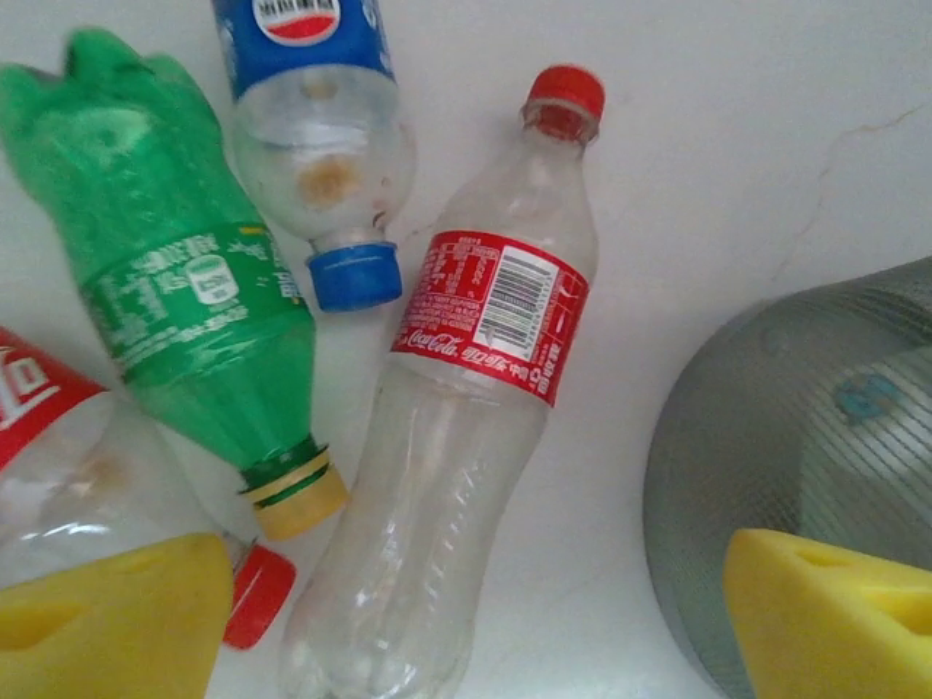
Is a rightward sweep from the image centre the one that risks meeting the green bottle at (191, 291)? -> No
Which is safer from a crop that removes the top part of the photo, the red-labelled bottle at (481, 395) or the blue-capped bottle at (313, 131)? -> The red-labelled bottle
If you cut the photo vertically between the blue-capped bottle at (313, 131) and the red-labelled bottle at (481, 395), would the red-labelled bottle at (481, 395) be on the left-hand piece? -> No
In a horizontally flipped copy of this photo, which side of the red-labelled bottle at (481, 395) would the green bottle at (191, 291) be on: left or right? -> Right
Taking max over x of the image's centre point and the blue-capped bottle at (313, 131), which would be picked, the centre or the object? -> The centre
